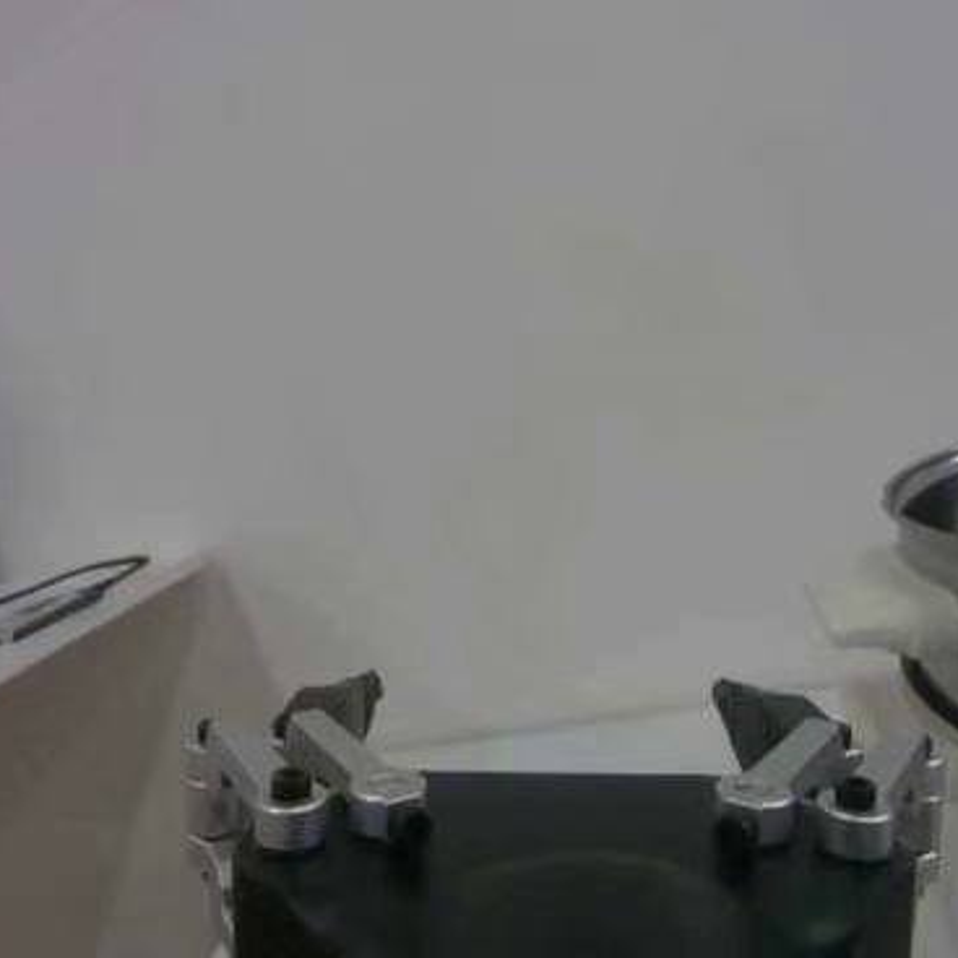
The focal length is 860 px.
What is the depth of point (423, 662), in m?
0.732
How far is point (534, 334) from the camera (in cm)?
67.7
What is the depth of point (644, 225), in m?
0.653
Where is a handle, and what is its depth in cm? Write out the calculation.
Pixel: (886, 610)
Edges: (835, 644), (937, 586)
Apparent size = √((937 - 835)² + (644 - 586)²) = 117 px
Physical size ≈ 4.3 cm
Depth = focal length · physical size / apparent size = 860 · 4.3 / 117 = 31.6 cm
